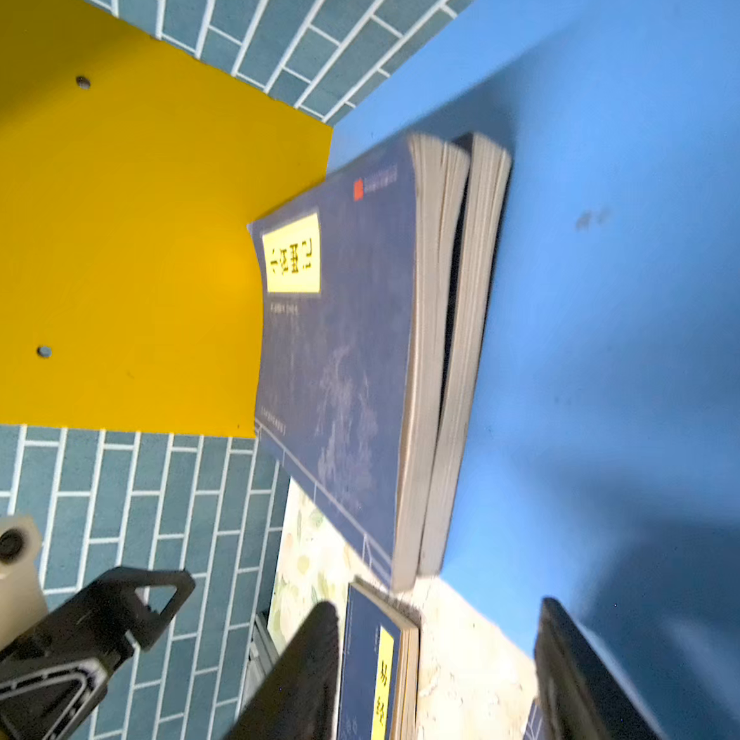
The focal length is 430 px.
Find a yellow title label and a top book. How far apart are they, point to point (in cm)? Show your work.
Yellow title label: at (289, 244), depth ~ 22.2 cm
Top book: at (374, 250), depth ~ 14.6 cm
Offset in the image plane ~ 5.9 cm
Depth offset = 22.2 - 14.6 = 7.6 cm
Distance = sqrt(offset in the image plane**2 + depth offset**2) = sqrt(5.9**2 + 7.6**2) = 9.6 cm
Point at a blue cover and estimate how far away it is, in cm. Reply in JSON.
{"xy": [336, 337], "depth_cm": 17.8}
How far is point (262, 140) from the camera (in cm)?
26.7
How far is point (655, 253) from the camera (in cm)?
9.8
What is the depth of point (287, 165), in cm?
27.7
